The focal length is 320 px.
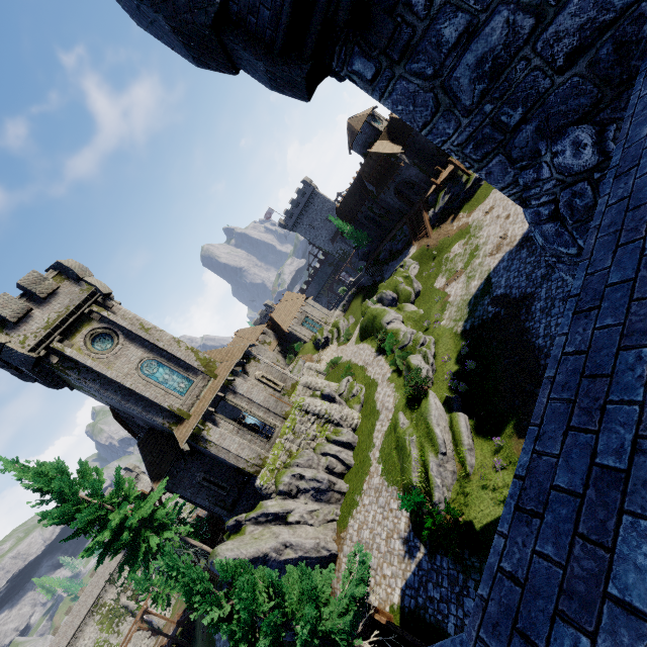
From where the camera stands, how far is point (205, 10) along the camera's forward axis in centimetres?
430

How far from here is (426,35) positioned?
13.9 feet

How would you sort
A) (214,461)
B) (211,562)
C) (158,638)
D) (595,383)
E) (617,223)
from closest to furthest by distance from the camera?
1. (595,383)
2. (617,223)
3. (211,562)
4. (214,461)
5. (158,638)

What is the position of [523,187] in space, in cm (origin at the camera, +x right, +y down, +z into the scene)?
(320, -218, 518)

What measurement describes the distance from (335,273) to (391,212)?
2754cm

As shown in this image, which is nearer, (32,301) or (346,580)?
(346,580)

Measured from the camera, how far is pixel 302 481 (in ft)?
70.8

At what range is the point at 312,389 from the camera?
2964 centimetres

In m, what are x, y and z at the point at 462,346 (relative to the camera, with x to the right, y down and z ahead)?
(9.90, 1.62, 23.03)

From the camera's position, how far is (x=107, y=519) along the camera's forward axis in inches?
719

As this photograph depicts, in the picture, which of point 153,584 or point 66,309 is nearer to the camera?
point 66,309

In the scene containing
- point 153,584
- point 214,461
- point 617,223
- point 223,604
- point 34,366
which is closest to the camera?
point 617,223

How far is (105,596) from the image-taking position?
201 ft

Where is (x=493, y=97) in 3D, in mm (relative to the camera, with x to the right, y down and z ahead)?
(2351, -3118, 4465)

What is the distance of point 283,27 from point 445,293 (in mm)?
28212

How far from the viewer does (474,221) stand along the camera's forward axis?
109 feet

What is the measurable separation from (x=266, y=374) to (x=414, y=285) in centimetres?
1867

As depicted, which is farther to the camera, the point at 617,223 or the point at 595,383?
the point at 617,223

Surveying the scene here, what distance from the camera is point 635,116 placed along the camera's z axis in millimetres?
3209

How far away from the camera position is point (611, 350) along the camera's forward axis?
2.12 m

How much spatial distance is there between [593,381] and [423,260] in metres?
38.6

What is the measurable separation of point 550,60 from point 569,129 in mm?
915

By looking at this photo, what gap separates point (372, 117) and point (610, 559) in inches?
2049
